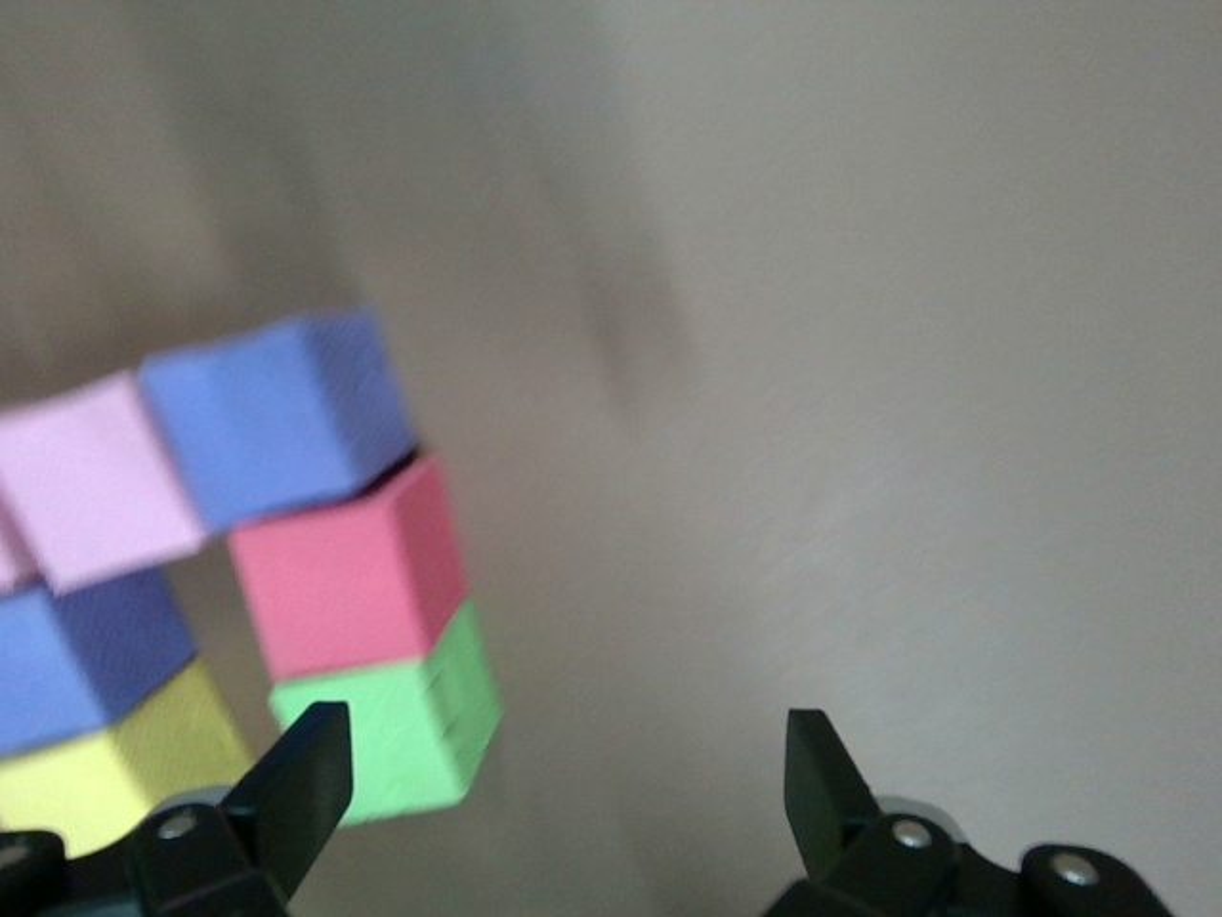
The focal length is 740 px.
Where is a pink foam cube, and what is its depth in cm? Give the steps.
Pixel: (354, 583)
Edge pixels: (251, 612), (457, 546)
Apparent size = sqrt((457 - 251)^2 + (612 - 546)^2) = 216 px
Physical size: about 7.9 cm
Distance = focal length * physical size / apparent size = 740 * 7.9 / 216 = 27.1 cm
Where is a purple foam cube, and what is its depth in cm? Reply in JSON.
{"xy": [90, 650], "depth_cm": 27.9}
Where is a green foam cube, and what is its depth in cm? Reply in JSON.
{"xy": [426, 715], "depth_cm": 26.7}
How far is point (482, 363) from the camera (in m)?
0.294
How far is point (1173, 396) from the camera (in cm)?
28.1
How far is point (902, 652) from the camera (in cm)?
31.4
